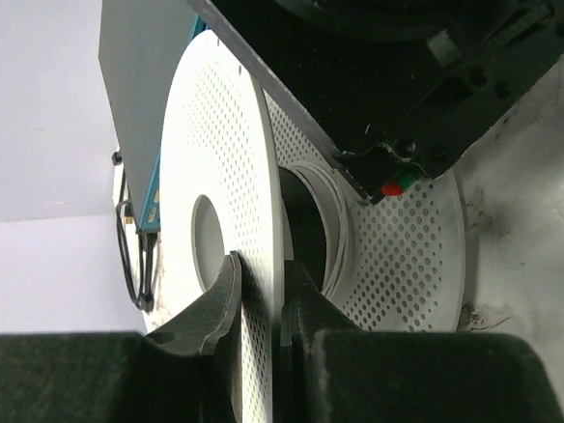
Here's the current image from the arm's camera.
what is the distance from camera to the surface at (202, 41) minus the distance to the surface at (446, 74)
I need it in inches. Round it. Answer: about 4 in
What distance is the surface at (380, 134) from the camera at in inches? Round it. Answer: about 3 in
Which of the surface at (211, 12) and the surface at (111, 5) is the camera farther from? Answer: the surface at (111, 5)
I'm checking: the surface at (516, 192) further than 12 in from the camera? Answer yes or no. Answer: no
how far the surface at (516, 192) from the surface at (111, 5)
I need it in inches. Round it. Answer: about 18 in
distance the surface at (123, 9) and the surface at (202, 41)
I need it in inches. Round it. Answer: about 11 in
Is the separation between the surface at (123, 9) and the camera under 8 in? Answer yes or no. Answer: no
